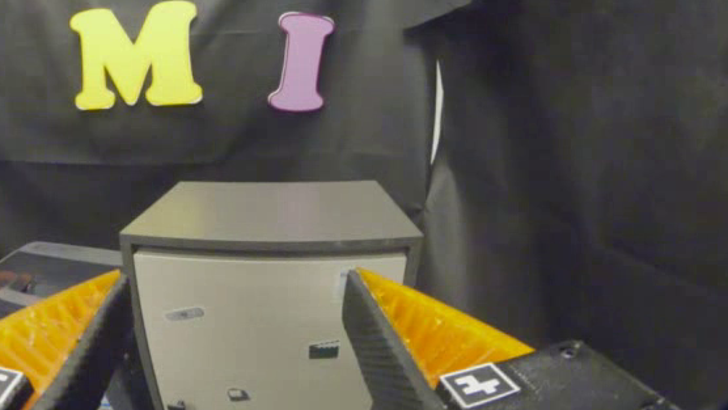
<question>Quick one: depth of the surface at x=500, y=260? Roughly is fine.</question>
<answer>Around 78 cm.</answer>
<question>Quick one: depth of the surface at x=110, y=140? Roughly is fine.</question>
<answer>Around 93 cm.</answer>
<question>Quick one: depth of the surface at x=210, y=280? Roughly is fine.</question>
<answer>Around 47 cm.</answer>
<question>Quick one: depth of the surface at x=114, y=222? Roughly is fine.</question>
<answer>Around 102 cm.</answer>
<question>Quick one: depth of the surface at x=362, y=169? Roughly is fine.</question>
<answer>Around 103 cm.</answer>
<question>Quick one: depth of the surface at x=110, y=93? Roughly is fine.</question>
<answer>Around 88 cm.</answer>
